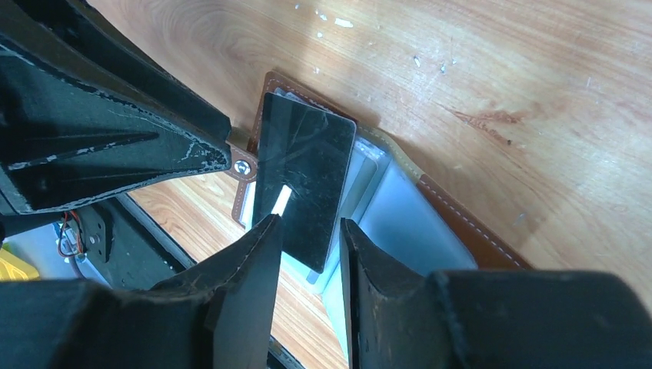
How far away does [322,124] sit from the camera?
0.490 feet

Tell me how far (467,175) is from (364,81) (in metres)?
0.060

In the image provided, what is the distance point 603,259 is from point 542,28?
0.274 feet

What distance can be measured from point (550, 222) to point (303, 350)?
6.95 inches

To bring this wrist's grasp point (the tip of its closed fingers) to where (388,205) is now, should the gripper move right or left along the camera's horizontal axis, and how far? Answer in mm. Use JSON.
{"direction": "right", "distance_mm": 34}

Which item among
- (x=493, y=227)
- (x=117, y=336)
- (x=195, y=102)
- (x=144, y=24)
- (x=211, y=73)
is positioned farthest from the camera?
(x=144, y=24)

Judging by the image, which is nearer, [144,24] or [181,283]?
[181,283]

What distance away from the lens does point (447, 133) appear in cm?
13.4

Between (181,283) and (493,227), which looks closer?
(181,283)

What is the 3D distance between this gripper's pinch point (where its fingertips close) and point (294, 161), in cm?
3.3

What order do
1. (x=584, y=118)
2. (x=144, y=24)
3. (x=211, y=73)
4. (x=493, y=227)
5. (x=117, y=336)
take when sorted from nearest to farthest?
(x=117, y=336), (x=584, y=118), (x=493, y=227), (x=211, y=73), (x=144, y=24)

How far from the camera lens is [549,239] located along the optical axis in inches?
4.91

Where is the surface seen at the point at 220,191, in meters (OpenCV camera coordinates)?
(-0.071, 0.006, 0.228)

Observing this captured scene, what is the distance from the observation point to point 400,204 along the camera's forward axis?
0.136 meters

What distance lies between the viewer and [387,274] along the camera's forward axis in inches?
3.16

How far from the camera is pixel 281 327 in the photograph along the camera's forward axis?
0.768ft

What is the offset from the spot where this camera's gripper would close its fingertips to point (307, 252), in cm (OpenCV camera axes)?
(-0.2, 1.9, 2.6)

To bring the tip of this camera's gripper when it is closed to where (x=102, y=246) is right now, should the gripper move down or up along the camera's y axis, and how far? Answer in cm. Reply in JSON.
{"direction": "down", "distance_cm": 5.1}

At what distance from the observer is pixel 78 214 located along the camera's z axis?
364 mm

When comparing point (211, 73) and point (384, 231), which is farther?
point (211, 73)

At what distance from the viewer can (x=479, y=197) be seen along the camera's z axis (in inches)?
5.29

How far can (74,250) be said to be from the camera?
1.284ft

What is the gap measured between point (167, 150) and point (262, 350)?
0.092 metres

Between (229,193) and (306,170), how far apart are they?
0.083m

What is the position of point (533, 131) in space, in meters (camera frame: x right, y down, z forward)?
(0.076, -0.019, 0.118)

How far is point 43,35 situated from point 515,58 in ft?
0.515

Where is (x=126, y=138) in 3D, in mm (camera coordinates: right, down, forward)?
(-80, -18, 133)
